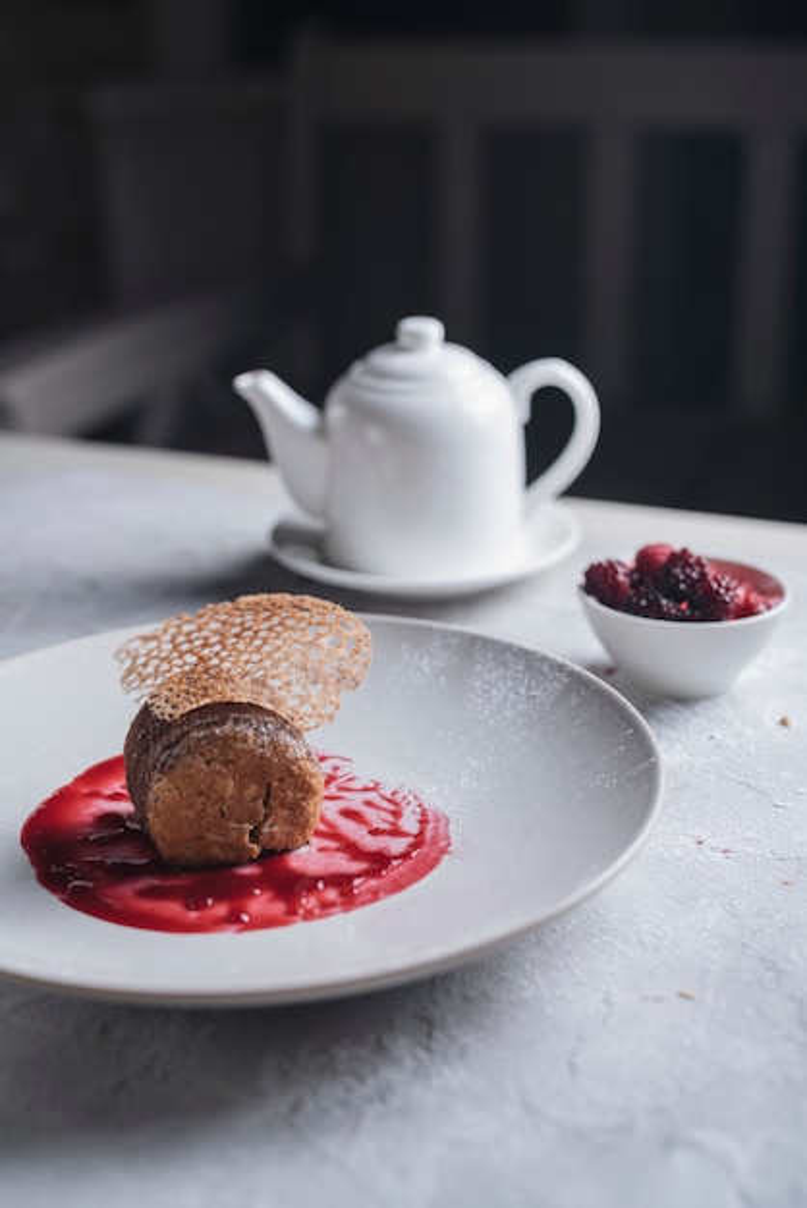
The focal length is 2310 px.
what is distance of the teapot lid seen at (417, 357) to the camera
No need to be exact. It's roughly 109 centimeters from the lens.
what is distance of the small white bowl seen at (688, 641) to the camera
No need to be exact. It's roughly 95 centimeters from the lens.
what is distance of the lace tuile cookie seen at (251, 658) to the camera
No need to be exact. It's roughly 90 centimeters from the lens.
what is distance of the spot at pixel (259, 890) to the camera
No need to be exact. It's roughly 80 centimeters from the lens.
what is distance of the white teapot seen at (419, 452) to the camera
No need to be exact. It's roughly 108 centimeters from the lens.
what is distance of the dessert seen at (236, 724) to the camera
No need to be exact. It's roughly 82 centimeters from the lens.
